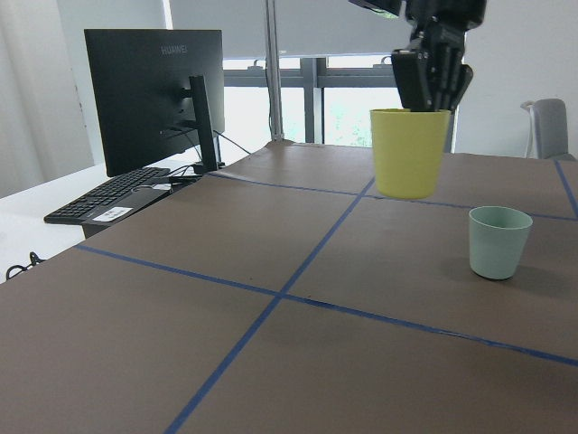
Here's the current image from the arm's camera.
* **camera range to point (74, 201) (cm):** 112
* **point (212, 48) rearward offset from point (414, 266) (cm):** 55
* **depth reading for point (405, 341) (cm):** 47
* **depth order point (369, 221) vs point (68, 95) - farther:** point (68, 95)
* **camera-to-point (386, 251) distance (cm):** 66
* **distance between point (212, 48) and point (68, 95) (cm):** 118
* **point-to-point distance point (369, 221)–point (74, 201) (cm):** 81
